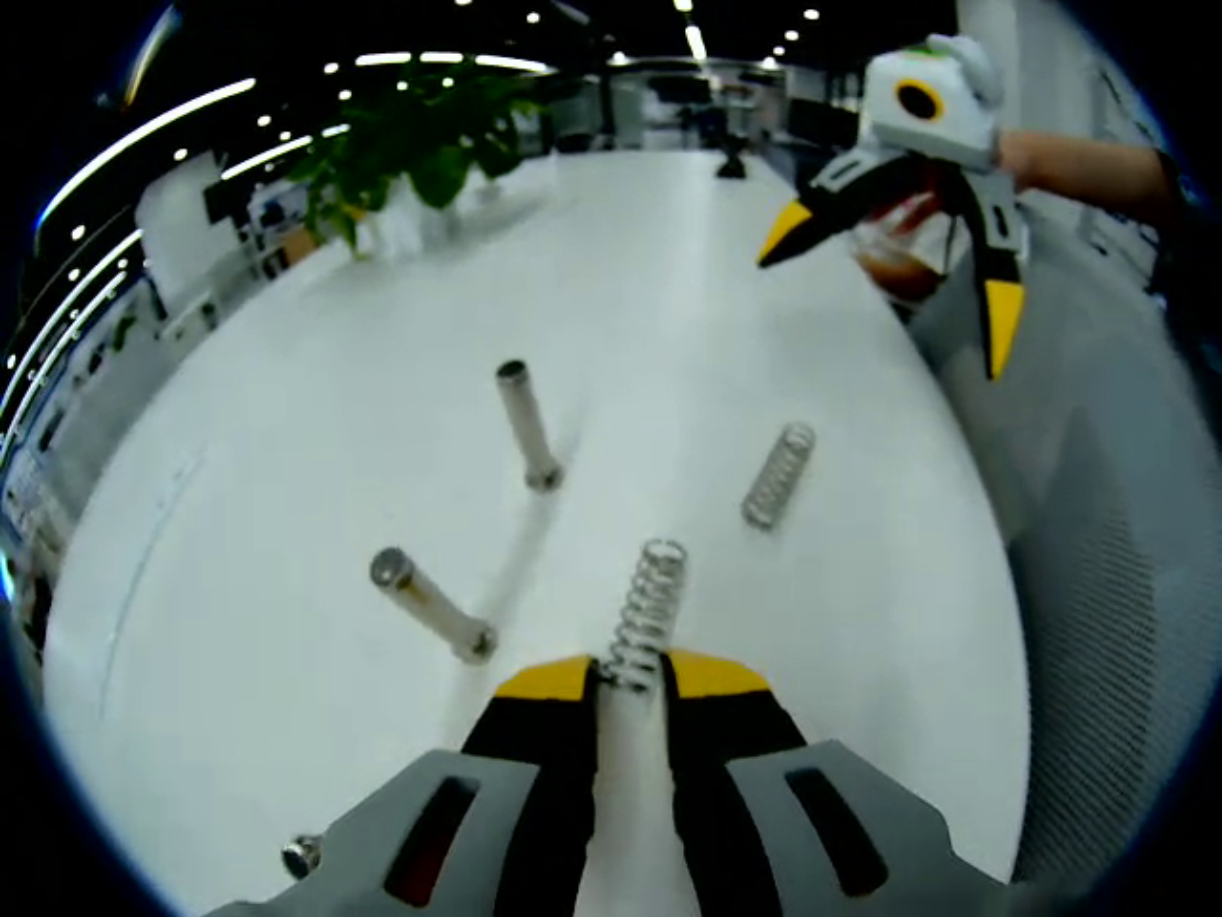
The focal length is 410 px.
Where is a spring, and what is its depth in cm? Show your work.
Location: (646, 608)
Edge pixels: (625, 605), (673, 624)
Span in pixels = sqrt((673 - 625)**2 + (624 - 605)**2) = 52 px
Actual span ~ 1.8 cm
Distance = focal length * actual span / span in pixels = 410 * 1.8 / 52 = 14.2 cm
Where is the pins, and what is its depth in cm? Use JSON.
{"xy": [430, 606], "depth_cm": 9.4}
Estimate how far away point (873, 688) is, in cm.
10.4
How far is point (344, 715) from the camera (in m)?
0.10
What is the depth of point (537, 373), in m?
0.23
